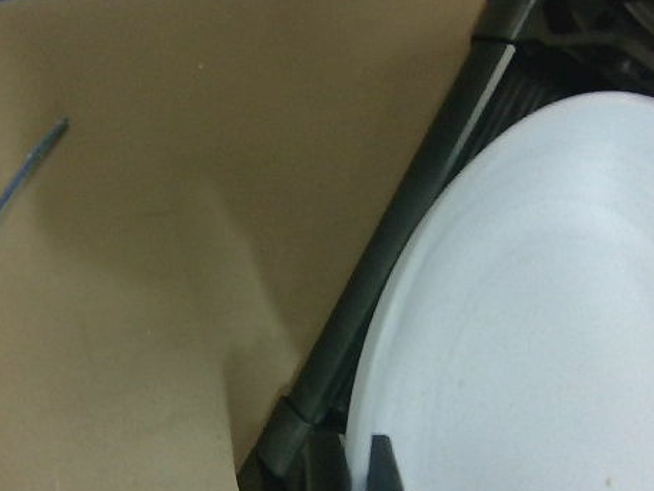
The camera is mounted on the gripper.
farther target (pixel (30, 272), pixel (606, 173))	Pixel (30, 272)
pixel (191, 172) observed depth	236mm
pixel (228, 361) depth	254mm
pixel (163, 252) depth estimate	239mm
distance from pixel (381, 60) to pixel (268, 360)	122mm
